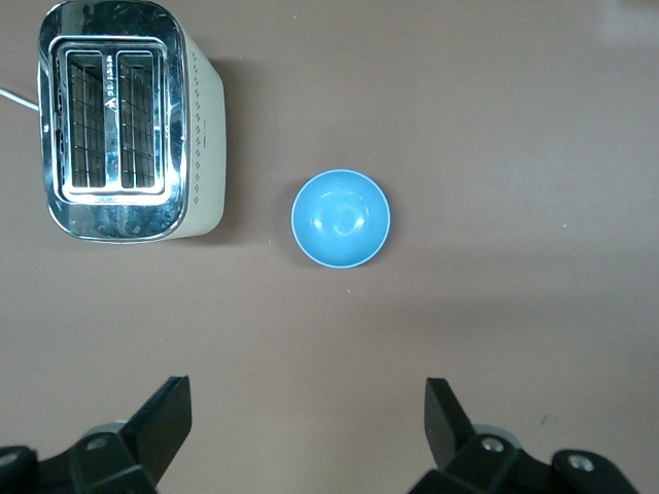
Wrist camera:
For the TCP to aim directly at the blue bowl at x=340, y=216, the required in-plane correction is 0.02 metres to the right and 0.08 metres up.
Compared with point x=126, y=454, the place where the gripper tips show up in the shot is higher.
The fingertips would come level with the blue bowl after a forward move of 0.42 metres.
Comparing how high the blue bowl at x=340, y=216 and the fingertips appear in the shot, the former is higher.
